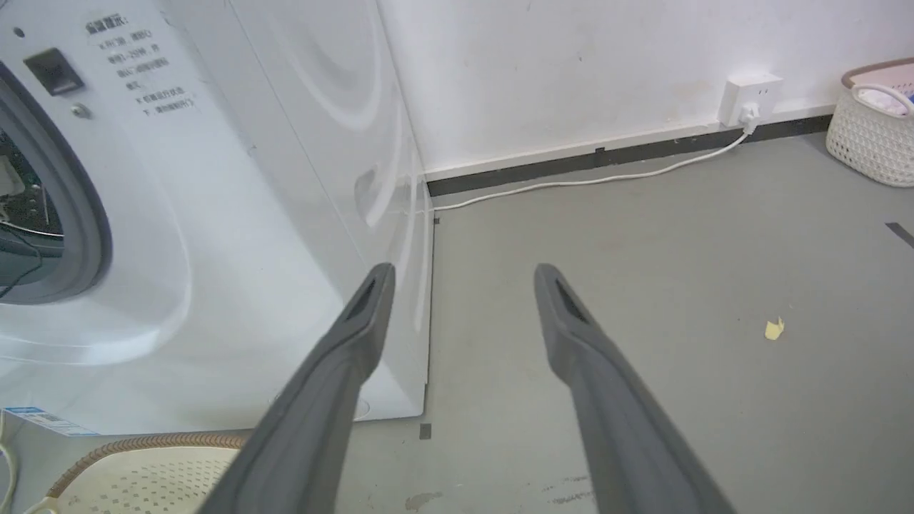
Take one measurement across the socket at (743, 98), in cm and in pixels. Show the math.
Actual size ≈ 10.5 cm
Edge pixels: (724, 93), (773, 106)
Size in the image = √((773 - 724)² + (106 - 93)²) = 51 px
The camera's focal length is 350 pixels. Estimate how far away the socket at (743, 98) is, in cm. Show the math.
Depth = focal length · actual size / size in the image = 350 · 10.5 / 51 = 72.1 cm
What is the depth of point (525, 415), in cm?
46.8
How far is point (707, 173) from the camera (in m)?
0.725
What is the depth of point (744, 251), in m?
0.576
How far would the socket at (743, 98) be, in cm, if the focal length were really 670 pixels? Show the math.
Depth = focal length · actual size / size in the image = 670 · 10.5 / 51 = 137.9 cm
